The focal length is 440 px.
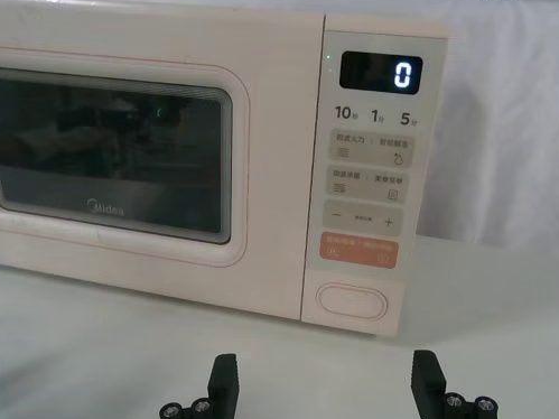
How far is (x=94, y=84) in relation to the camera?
1.133 feet

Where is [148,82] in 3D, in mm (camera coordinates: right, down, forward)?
(-97, -94, 334)

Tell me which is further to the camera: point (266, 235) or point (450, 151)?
point (450, 151)

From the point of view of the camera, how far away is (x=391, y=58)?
11.13 inches

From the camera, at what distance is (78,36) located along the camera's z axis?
1.083ft

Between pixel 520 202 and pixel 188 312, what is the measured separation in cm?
48.5

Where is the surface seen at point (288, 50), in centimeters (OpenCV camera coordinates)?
(0.6, -10.6, 29.8)

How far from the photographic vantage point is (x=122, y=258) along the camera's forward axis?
1.298 feet

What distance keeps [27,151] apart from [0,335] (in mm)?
152

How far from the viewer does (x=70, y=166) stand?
1.250ft

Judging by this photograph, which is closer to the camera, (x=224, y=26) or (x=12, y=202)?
(x=224, y=26)

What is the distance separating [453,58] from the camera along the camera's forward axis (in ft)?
1.90

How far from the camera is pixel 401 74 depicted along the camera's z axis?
28.4 centimetres

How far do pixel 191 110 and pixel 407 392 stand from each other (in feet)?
0.87

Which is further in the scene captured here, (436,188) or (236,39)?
(436,188)

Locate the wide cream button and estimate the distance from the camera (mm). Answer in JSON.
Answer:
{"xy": [353, 301], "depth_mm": 352}

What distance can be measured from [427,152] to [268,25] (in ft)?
0.45

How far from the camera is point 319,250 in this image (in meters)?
0.34
